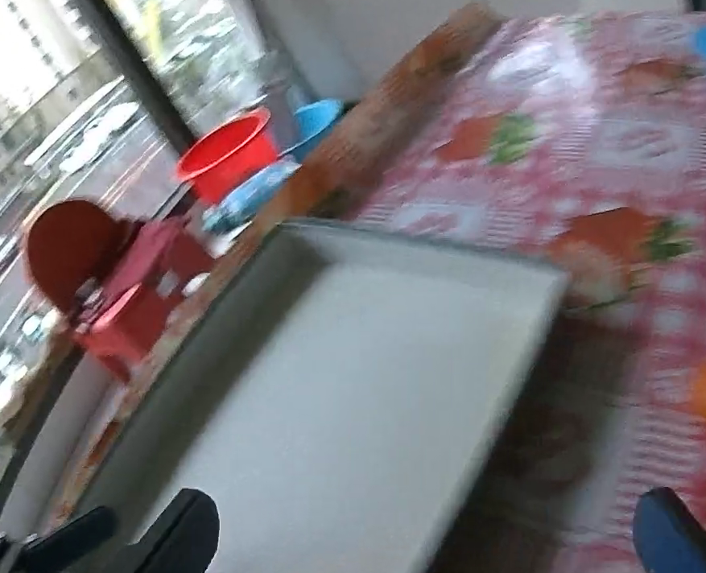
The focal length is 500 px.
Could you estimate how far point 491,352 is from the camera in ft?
0.802

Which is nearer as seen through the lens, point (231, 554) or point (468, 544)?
point (468, 544)

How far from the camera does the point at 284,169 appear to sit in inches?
52.66

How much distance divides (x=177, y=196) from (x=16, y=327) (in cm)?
79.8

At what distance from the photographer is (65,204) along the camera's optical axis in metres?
1.198

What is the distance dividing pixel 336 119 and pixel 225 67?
0.604m

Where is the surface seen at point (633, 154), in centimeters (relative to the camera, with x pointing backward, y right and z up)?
(-30.7, 19.5, 10.2)

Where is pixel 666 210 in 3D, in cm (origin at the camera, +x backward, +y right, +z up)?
(-25.9, 18.9, 5.3)

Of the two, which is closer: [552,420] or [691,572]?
[691,572]

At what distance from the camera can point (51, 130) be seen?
1729 millimetres

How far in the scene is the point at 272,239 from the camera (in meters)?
0.352

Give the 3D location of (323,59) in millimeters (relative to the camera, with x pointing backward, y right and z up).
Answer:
(-1764, -136, 874)

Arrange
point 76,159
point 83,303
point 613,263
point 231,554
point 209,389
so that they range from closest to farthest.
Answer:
point 231,554 < point 613,263 < point 209,389 < point 83,303 < point 76,159

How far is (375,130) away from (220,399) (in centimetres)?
28.0

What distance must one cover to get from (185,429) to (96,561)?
110 millimetres

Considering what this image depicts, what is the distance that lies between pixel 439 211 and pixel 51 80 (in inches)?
80.23

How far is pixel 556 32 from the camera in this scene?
50.4cm

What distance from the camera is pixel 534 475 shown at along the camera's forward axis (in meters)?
0.193

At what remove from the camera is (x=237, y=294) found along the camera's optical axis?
1.109 feet

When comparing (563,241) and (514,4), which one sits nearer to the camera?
(563,241)

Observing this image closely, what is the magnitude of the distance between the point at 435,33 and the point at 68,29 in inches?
73.51

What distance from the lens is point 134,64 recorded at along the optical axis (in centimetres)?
146.5

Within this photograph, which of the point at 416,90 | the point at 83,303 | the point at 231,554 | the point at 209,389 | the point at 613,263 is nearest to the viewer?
the point at 231,554
